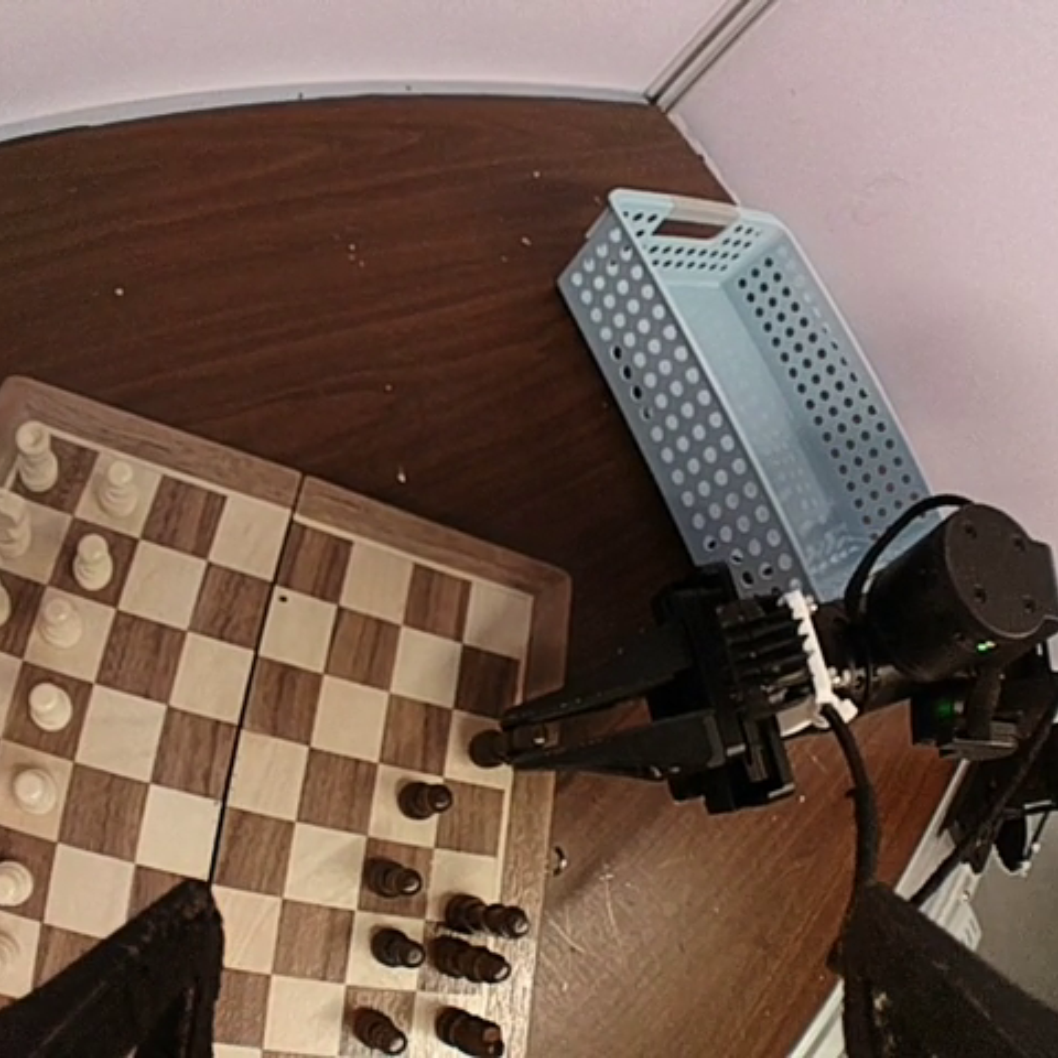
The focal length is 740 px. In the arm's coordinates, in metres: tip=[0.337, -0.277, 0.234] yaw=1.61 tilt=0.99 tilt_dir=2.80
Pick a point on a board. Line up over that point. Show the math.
Board: pixel (298, 649)
Spot straight below the gripper: (275, 895)
Gap right in the image ~ 0.000 m
Gap up in the image ~ 0.099 m
Image right, in the arm's axes = (cos(yaw), sin(yaw)) = (cos(1.61), sin(1.61)) = (-0.039, 0.999)
Image up, in the arm's axes = (-sin(yaw), cos(yaw)) = (-0.999, -0.039)
Move = gap right * image right + gap up * image up = 0.000 * (-0.039, 0.999) + 0.099 * (-0.999, -0.039) = (-0.099, -0.004) m
Target = tip + move = (0.337, -0.277) + (-0.099, -0.004) = (0.238, -0.281) m
Distance to move = sqrt((-0.099)**2 + (-0.004)**2) = 0.099 m
Lined up before the move (within 0.02 m)? 0.099 >= 0.02, so no
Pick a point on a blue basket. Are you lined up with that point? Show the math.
Blue basket: pixel (735, 439)
Spot straight below the gripper: (275, 895)
Gap right in the image ~ 0.208 m
Gap up in the image ~ 0.240 m
Image right, in the arm's axes = (cos(yaw), sin(yaw)) = (cos(1.61), sin(1.61)) = (-0.039, 0.999)
Image up, in the arm's axes = (-sin(yaw), cos(yaw)) = (-0.999, -0.039)
Move = gap right * image right + gap up * image up = 0.208 * (-0.039, 0.999) + 0.240 * (-0.999, -0.039) = (-0.248, 0.198) m
Target = tip + move = (0.337, -0.277) + (-0.248, 0.198) = (0.089, -0.079) m
Distance to move = sqrt((-0.248)**2 + 0.198**2) = 0.317 m
Lined up (within 0.02 m)? 0.317 >= 0.02, so no
